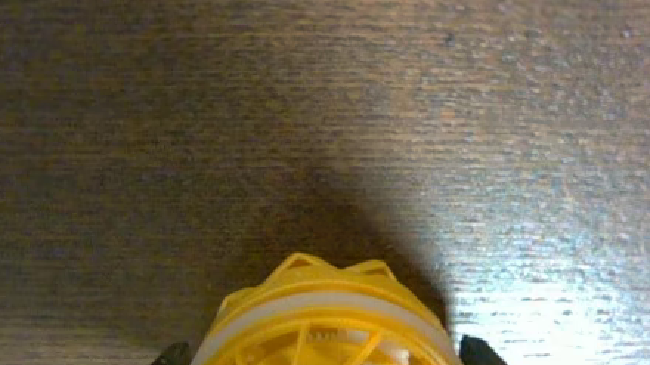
Could you estimate how far pixel (x=333, y=116) is from the camera?
A) 0.059 meters B) 0.229 meters C) 0.093 meters D) 0.146 meters

C)

how far away is pixel (x=61, y=3) from the camera in this shot
A) 0.175 meters B) 0.061 meters C) 0.087 meters D) 0.123 meters

C)

Distance of pixel (x=383, y=12) relative to pixel (x=70, y=3)?
A) 0.137 meters B) 0.058 meters C) 0.038 meters D) 0.089 meters

B)

What's the camera depth reading for pixel (x=531, y=336)?
A) 0.035 meters B) 0.105 meters C) 0.050 meters D) 0.072 meters

B)

Give the depth of pixel (x=250, y=333) relative to the camera.
A) 0.073 meters B) 0.038 meters

A)

Quick one: depth of pixel (x=383, y=12)?
A) 0.090 meters B) 0.132 meters

A)

What's the depth to pixel (x=70, y=3)?
A) 0.167 meters B) 0.087 meters C) 0.045 meters

B)

